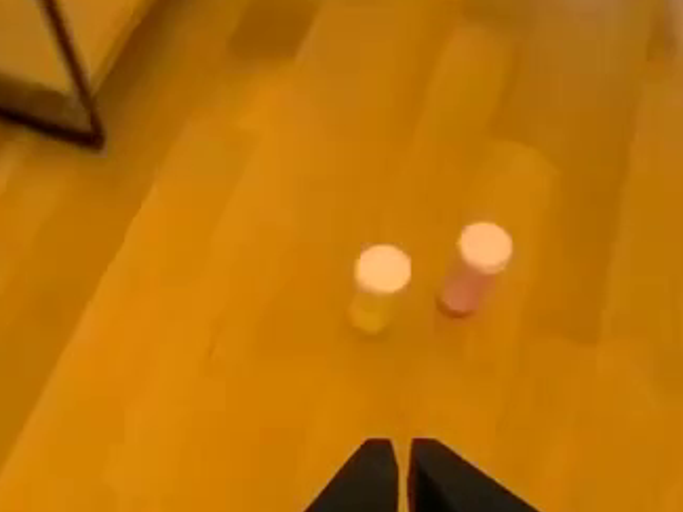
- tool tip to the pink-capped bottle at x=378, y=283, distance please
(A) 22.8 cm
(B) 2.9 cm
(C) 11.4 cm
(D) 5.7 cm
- A
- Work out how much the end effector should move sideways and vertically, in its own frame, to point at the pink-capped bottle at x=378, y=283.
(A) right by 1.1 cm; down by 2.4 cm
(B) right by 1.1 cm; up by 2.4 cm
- A
